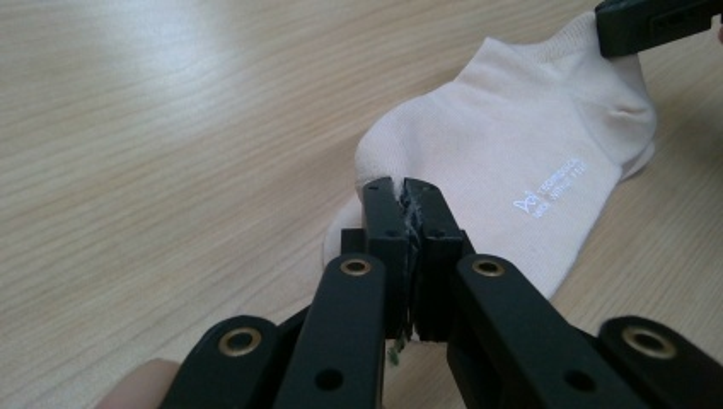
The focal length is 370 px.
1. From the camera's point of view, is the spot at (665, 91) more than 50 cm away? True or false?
false
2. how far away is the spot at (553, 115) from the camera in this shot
18.1 cm
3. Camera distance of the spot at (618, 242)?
16.6 cm
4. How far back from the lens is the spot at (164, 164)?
15.2 cm
